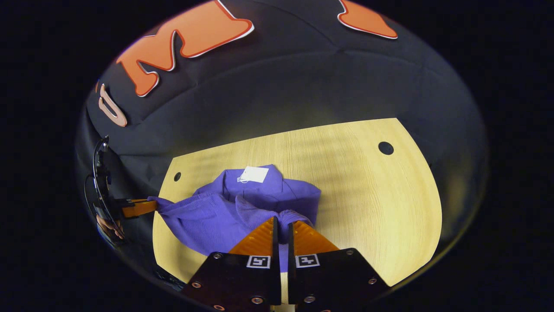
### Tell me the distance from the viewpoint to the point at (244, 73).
Approximately 24 centimeters.

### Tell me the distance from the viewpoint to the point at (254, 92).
Approximately 29 centimeters.

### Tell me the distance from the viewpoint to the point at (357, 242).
Approximately 21 centimeters.

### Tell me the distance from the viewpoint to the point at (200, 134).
Approximately 45 centimeters.

